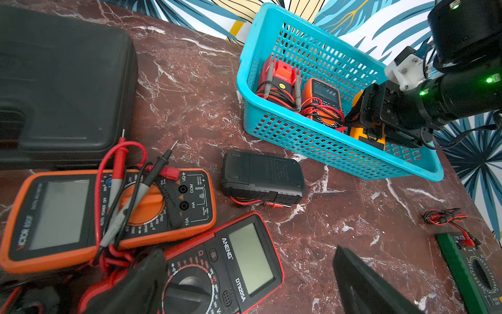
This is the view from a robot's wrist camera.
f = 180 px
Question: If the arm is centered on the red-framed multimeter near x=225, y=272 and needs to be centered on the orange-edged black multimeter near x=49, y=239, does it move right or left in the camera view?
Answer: left

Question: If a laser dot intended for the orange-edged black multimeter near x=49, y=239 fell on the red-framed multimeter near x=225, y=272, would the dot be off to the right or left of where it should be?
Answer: right

